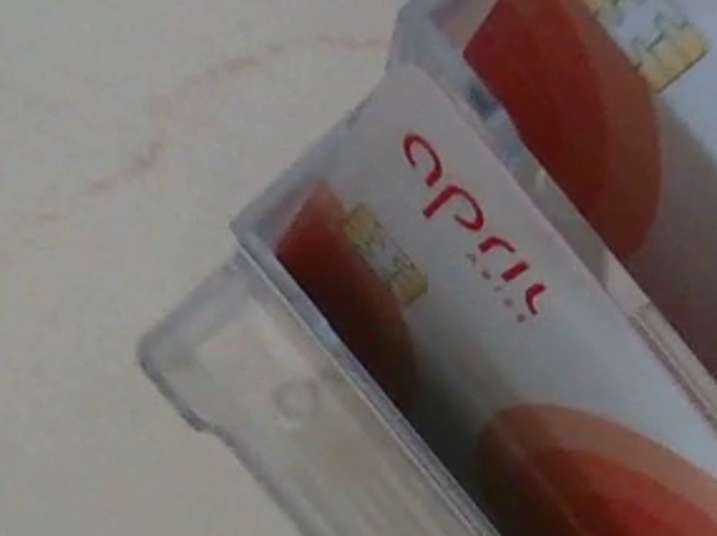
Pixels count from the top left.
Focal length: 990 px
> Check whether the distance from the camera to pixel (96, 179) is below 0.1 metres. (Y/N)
N
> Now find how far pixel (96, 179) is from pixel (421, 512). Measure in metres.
about 0.073 metres
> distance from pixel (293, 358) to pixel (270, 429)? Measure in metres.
about 0.012 metres
